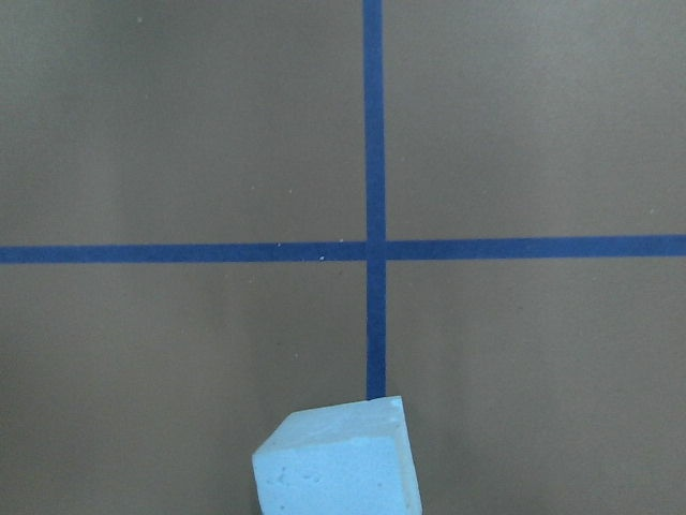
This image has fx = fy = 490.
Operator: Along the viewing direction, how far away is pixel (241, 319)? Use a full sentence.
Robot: Measured from the camera, pixel (241, 319) is 256 mm away.
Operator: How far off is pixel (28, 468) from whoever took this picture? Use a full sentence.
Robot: From the viewpoint of this photo, pixel (28, 468) is 269 mm away.
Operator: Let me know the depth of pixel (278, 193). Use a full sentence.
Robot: Pixel (278, 193) has a depth from the camera of 255 mm.
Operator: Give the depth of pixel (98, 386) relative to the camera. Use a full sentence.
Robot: The distance between the lens and pixel (98, 386) is 264 mm.
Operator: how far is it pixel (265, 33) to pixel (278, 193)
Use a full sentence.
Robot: The direct distance between pixel (265, 33) and pixel (278, 193) works out to 84 mm.
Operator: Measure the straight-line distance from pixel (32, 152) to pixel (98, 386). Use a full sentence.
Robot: Taking depth into account, pixel (32, 152) and pixel (98, 386) are 132 mm apart.
